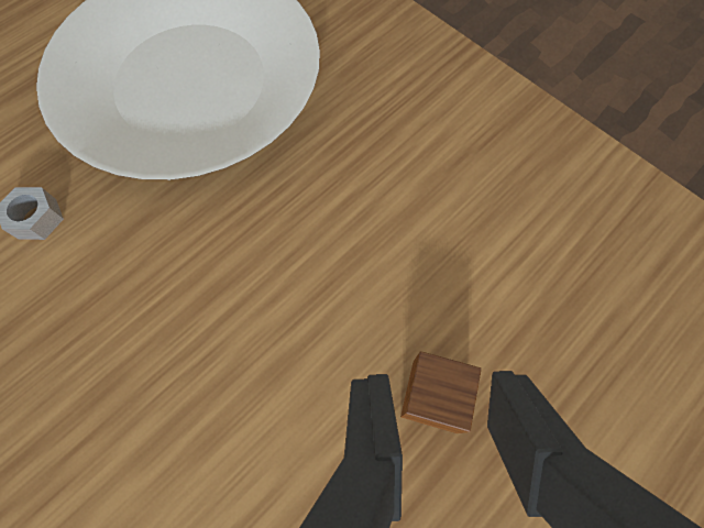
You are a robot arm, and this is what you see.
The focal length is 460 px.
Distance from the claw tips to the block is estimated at 83mm.
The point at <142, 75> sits 297mm from the camera.
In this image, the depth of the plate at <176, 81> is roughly 295mm.
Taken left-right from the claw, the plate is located 130mm to the left.
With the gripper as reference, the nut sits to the left.
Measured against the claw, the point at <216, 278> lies left.
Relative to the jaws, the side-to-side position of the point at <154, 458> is 114mm to the left.
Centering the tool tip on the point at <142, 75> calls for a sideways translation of 153mm to the left.
